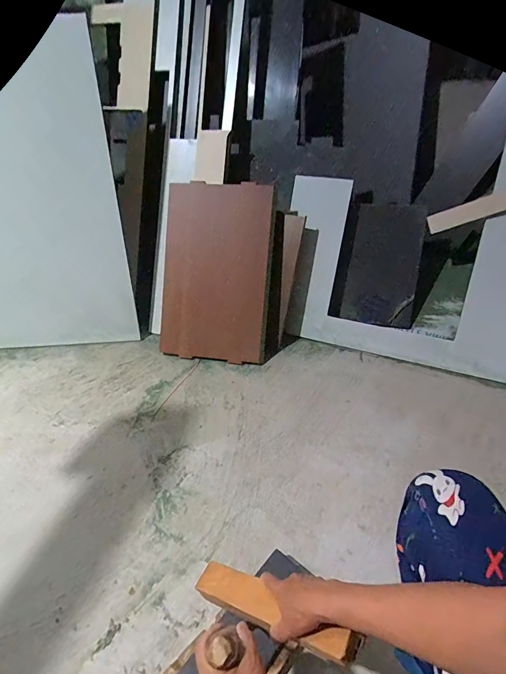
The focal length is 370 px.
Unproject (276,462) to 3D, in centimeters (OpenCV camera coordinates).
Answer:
(5.7, 30.6, 90.5)

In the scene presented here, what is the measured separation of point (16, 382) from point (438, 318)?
4.352 feet

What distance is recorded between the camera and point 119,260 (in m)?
1.196

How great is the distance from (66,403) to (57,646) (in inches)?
23.11

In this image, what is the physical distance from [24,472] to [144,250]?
716mm

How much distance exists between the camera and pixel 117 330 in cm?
126.6

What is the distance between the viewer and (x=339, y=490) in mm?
845

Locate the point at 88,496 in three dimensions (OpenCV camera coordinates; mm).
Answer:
(-368, 358, 831)

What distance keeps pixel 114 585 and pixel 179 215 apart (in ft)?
3.134

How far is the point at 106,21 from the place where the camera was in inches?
42.32

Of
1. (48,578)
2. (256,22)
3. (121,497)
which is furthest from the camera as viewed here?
(256,22)

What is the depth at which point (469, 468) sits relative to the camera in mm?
881

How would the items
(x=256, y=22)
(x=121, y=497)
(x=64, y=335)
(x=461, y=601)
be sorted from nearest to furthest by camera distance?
1. (x=461, y=601)
2. (x=121, y=497)
3. (x=256, y=22)
4. (x=64, y=335)

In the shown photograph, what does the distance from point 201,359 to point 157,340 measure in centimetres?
18.8

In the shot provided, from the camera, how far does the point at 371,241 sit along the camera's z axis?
4.008 ft

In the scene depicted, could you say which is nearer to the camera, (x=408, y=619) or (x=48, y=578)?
(x=408, y=619)

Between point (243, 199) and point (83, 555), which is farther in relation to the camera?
point (243, 199)

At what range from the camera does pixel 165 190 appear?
1.168 m

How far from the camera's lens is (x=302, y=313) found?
1.276m

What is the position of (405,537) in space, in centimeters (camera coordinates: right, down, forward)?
(19.1, 25.2, 46.6)

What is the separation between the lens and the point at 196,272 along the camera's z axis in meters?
1.212

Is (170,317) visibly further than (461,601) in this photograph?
Yes

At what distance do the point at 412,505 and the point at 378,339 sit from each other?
31.38 inches
